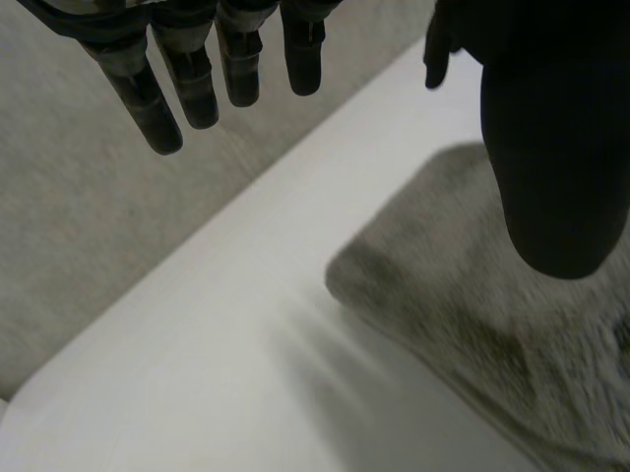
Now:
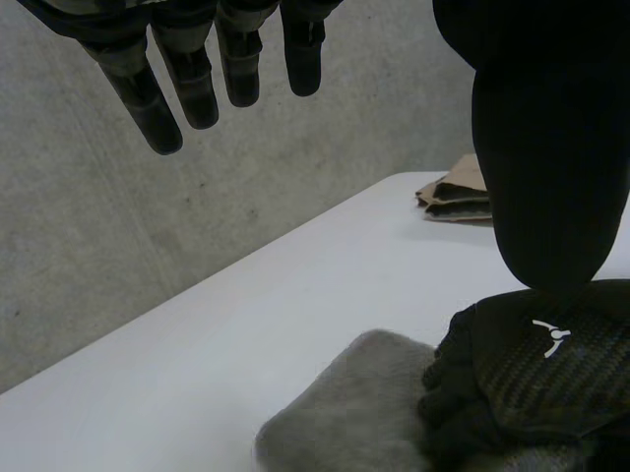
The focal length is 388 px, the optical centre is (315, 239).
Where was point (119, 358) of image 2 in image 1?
[220, 235]
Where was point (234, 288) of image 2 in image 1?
[310, 156]
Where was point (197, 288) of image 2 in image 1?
[276, 166]
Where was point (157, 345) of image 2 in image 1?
[249, 218]
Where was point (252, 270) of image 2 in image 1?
[325, 137]
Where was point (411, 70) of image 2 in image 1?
out of view
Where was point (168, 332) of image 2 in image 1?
[257, 207]
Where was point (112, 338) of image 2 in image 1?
[212, 223]
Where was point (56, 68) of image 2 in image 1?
out of view
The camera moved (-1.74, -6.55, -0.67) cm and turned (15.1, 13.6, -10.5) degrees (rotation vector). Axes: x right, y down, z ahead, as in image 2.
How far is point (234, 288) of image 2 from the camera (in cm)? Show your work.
Same point in image 1: (310, 156)
Lens distortion: small
With the camera's turn undone = (310, 156) rotated by (-15.1, -13.6, 10.5) degrees = (223, 250)
Parallax in y = 250 - 288 = -38 px
Pixels from centre = 250 - 239 = 11 px
Depth = (focal length × move down - pixels from centre × move ahead) / parallax = (388 × (-6.55) - 11 × (-0.67)) / (-38) = (-2541.4 - (-7.37)) / (-38) = -2534.03 / (-38) = 66.7 cm
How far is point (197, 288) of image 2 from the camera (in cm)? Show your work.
Same point in image 1: (276, 166)
Lens distortion: small
With the camera's turn undone = (276, 166) rotated by (-15.1, -13.6, 10.5) degrees = (186, 253)
Parallax in y = 253 - 288 = -35 px
Pixels from centre = 253 - 239 = 14 px
Depth = (focal length × move down - pixels from centre × move ahead) / parallax = (388 × (-6.55) - 14 × (-0.67)) / (-35) = (-2541.4 - (-9.38)) / (-35) = -2532.02 / (-35) = 72.3 cm
